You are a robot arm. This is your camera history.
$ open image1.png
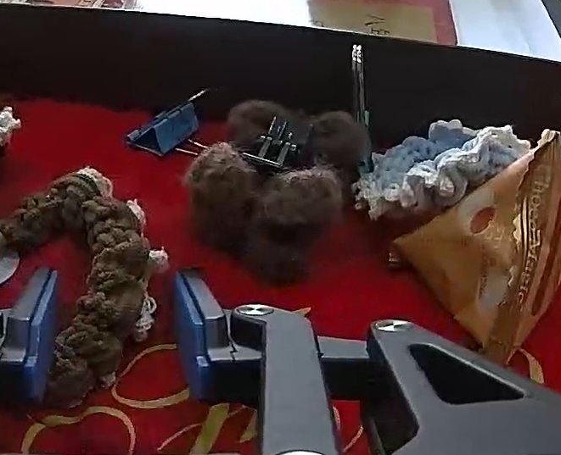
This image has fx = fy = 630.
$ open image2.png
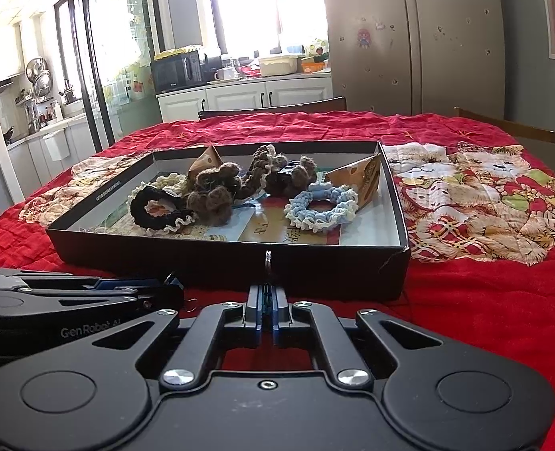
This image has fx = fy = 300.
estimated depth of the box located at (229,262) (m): 0.185
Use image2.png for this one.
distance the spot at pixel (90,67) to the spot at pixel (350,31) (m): 1.621
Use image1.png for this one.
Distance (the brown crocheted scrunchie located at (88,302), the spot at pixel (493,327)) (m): 0.102
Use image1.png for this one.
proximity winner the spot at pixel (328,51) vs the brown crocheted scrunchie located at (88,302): brown crocheted scrunchie located at (88,302)
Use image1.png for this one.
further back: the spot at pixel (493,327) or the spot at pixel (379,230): spot at pixel (379,230)
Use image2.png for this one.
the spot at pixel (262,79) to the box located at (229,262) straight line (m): 1.840
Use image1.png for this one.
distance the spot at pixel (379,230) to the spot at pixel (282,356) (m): 0.113
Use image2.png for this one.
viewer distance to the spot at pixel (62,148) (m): 2.320
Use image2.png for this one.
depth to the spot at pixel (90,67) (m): 1.475
